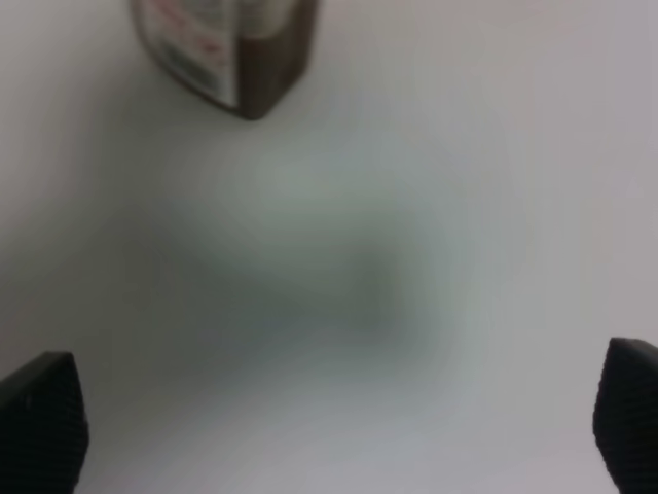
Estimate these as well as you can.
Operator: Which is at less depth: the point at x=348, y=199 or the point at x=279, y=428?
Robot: The point at x=279, y=428.
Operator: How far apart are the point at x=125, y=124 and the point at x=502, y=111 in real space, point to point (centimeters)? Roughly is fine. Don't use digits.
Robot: Thirteen centimetres.
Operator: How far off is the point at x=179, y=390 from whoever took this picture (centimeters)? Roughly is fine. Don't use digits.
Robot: Seventeen centimetres.
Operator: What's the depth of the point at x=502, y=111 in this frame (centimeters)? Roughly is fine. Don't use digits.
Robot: Twenty-two centimetres.
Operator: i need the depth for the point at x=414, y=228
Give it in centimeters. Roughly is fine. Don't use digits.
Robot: Twenty centimetres.
